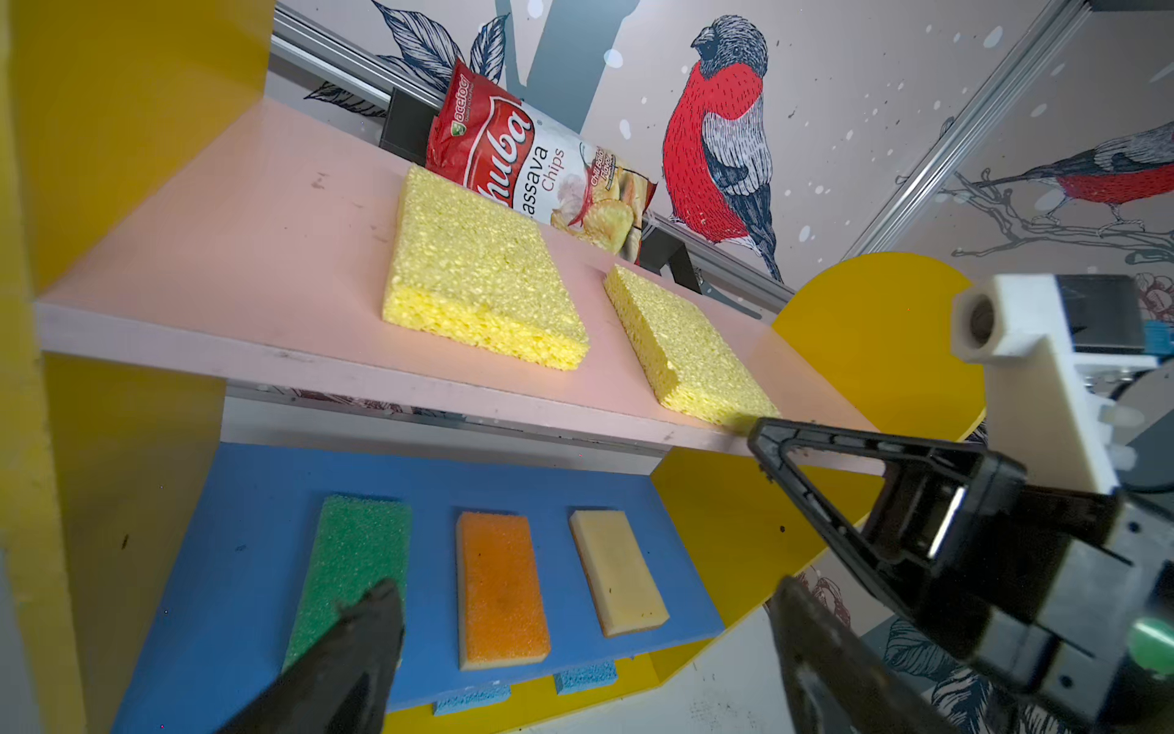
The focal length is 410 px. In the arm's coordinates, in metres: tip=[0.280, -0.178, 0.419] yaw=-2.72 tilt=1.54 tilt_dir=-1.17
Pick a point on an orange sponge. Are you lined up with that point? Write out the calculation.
Orange sponge: pixel (499, 594)
Where the gripper would land if lowered straight down: (568, 612)
Error right in the picture ≈ 0.055 m (as if seen from straight overhead; perspective puts the point's pixel left of the landing spot)
Error up in the picture ≈ 0.156 m
Picture right, in the arm's axes = (cos(yaw), sin(yaw)) = (cos(-2.72), sin(-2.72)) = (-0.912, -0.409)
Picture up, in the arm's axes = (-sin(yaw), cos(yaw)) = (0.409, -0.912)
Move = error right × picture right + error up × picture up = 0.055 × (-0.912, -0.409) + 0.156 × (0.409, -0.912) = (0.014, -0.165) m
Goal = tip + move = (0.280, -0.178) + (0.014, -0.165) = (0.294, -0.343) m
Distance to move = √(0.014² + (-0.165)²) = 0.166 m
Lined up (within 0.02 m)? 0.166 ≥ 0.02, so no
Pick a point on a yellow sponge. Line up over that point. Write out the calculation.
Yellow sponge: pixel (474, 284)
Where the gripper would land if lowered straight down: (568, 612)
Error right in the picture ≈ -0.052 m
Error up in the picture ≈ 0.089 m
Picture right, in the arm's axes = (cos(yaw), sin(yaw)) = (cos(-2.72), sin(-2.72)) = (-0.912, -0.409)
Picture up, in the arm's axes = (-sin(yaw), cos(yaw)) = (0.409, -0.912)
Move = error right × picture right + error up × picture up = -0.052 × (-0.912, -0.409) + 0.089 × (0.409, -0.912) = (0.084, -0.060) m
Goal = tip + move = (0.280, -0.178) + (0.084, -0.060) = (0.364, -0.238) m
Distance to move = √(0.084² + (-0.060)²) = 0.103 m
Lined up to begin with (within 0.02 m)? 0.103 ≥ 0.02, so no
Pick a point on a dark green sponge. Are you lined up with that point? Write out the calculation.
Dark green sponge: pixel (364, 528)
Where the gripper would land if lowered straight down: (568, 612)
Error right in the picture ≈ -0.065 m
Error up in the picture ≈ 0.174 m
Picture right, in the arm's axes = (cos(yaw), sin(yaw)) = (cos(-2.72), sin(-2.72)) = (-0.912, -0.409)
Picture up, in the arm's axes = (-sin(yaw), cos(yaw)) = (0.409, -0.912)
Move = error right × picture right + error up × picture up = -0.065 × (-0.912, -0.409) + 0.174 × (0.409, -0.912) = (0.130, -0.132) m
Goal = tip + move = (0.280, -0.178) + (0.130, -0.132) = (0.410, -0.310) m
Distance to move = √(0.130² + (-0.132)²) = 0.185 m
Lined up (within 0.02 m)? 0.185 ≥ 0.02, so no
